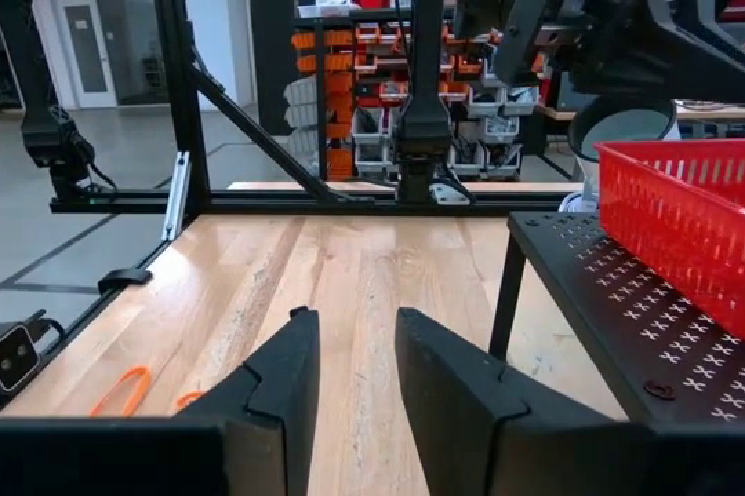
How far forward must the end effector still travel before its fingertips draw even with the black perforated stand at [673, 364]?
Still 2.2 inches.

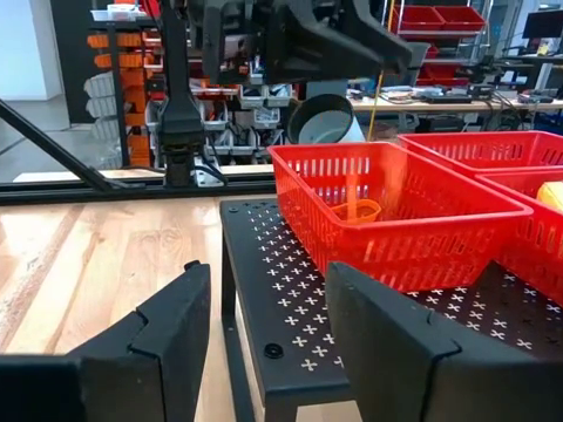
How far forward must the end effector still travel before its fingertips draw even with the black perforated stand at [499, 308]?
Still 3.4 inches.

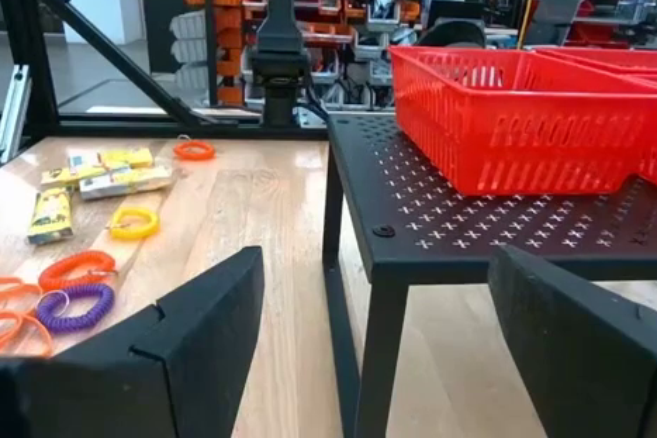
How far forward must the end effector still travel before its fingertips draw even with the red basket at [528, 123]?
Still 4.3 inches.

